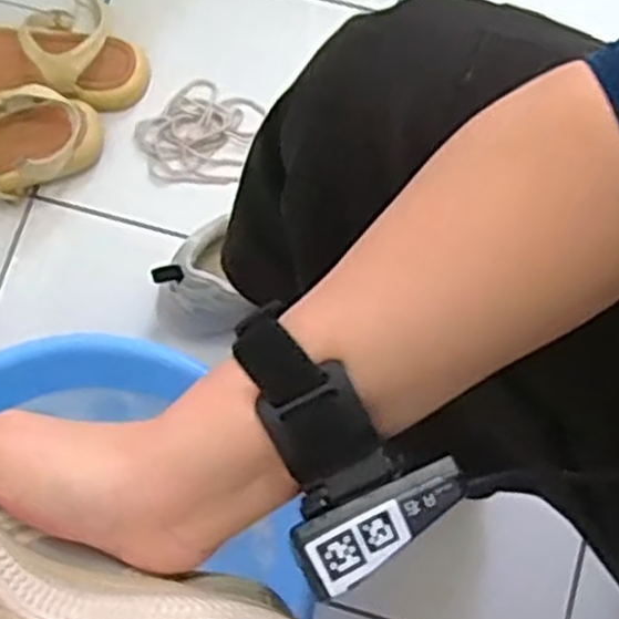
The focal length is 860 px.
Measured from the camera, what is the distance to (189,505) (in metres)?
0.309

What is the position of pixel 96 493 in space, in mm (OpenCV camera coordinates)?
(-76, 65, 297)

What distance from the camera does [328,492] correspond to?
1.048 feet

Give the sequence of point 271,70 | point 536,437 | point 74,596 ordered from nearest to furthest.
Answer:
1. point 74,596
2. point 536,437
3. point 271,70

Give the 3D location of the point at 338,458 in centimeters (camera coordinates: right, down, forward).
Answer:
(1.0, 5.5, 31.3)

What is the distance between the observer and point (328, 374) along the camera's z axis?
0.302 m

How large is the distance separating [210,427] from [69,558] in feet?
0.247

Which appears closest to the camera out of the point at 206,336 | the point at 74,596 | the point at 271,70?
the point at 74,596

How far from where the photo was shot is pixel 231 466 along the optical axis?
30.9 centimetres

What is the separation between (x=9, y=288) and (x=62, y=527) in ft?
1.925

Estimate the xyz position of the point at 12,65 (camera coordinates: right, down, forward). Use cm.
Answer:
(-30.6, -24.9, 88.9)

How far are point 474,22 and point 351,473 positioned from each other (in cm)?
19.9

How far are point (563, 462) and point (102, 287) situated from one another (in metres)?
0.566

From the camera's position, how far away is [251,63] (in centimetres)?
92.0

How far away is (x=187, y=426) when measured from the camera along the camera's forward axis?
1.004ft

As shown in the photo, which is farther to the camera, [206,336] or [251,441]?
[206,336]

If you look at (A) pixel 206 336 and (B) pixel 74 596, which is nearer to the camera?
(B) pixel 74 596

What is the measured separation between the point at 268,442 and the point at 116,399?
1.621 feet

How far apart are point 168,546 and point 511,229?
169mm

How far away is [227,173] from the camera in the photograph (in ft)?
2.917

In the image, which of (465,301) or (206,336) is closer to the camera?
(465,301)

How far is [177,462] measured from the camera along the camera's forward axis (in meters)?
0.306

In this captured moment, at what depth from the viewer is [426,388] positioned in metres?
0.316
